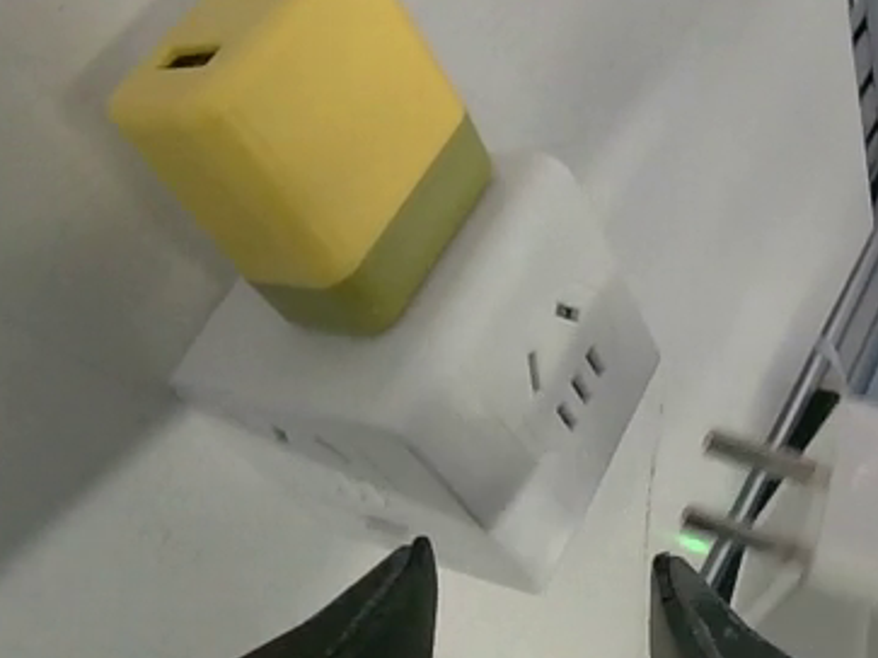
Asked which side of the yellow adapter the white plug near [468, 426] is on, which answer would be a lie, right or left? Left.
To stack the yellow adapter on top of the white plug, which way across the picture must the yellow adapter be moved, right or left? Right.
